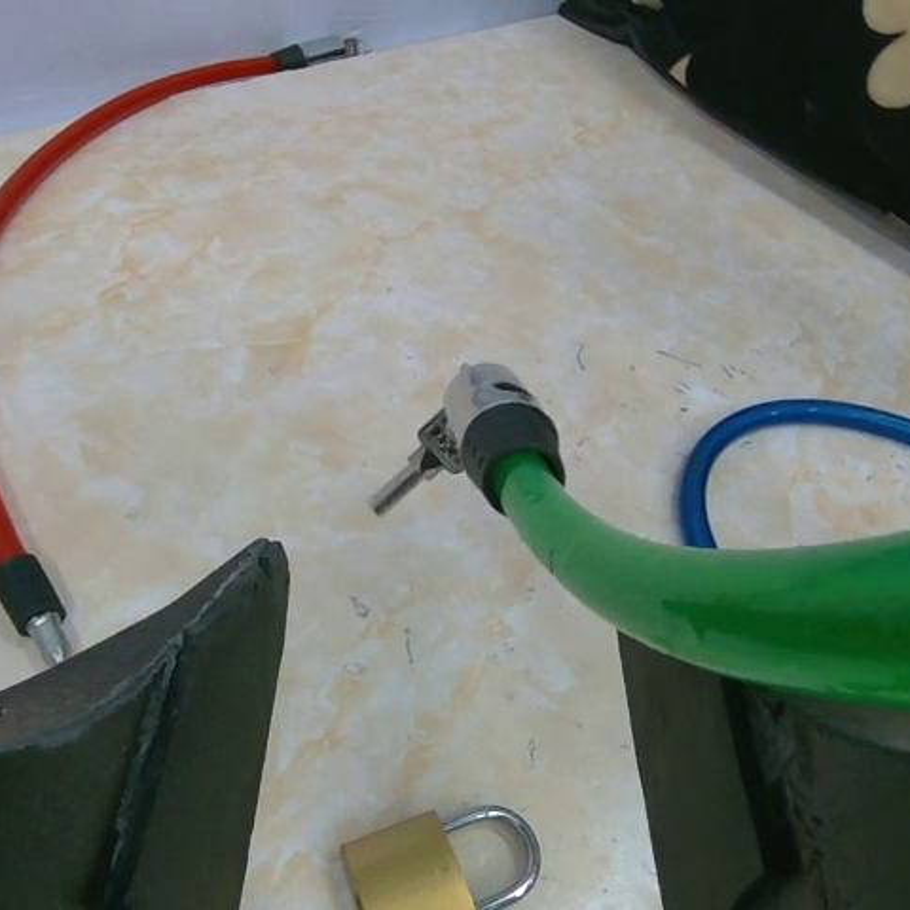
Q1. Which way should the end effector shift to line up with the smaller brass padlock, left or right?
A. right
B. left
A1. B. left

